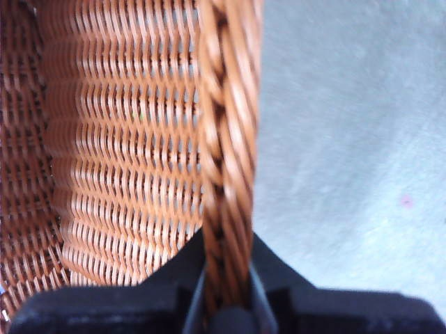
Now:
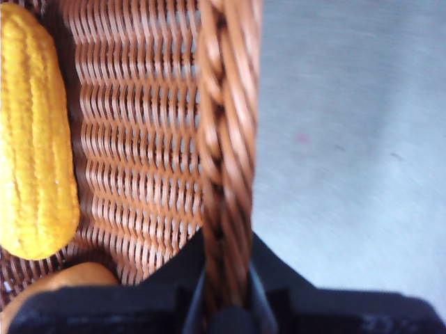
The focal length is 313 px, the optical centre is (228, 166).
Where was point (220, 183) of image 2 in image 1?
moved
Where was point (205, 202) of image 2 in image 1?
moved
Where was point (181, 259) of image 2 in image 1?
on the gripper
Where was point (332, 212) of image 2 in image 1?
[419, 285]
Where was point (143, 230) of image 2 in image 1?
moved
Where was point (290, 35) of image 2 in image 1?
[413, 81]
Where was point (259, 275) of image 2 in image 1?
on the gripper
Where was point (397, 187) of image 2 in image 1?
out of view
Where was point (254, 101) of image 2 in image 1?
moved
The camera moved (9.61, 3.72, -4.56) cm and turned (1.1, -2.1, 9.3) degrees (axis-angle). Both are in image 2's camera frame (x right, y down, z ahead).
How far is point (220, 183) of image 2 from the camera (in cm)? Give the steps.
In image 1: it moved, so can't triangulate
Depth ~ 8.9 cm
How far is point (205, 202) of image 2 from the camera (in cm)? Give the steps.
In image 1: it moved, so can't triangulate
Depth ~ 9.1 cm
